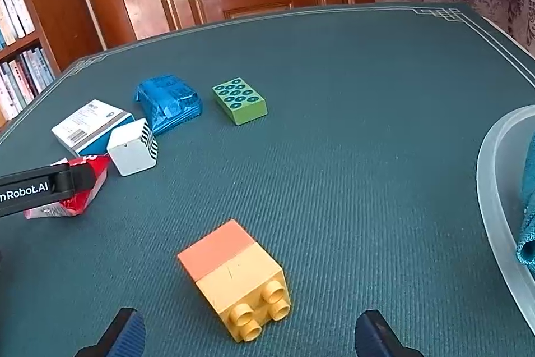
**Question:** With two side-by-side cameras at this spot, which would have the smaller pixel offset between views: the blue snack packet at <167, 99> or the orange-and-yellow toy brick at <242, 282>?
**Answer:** the blue snack packet

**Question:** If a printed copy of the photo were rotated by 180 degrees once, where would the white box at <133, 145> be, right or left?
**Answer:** right

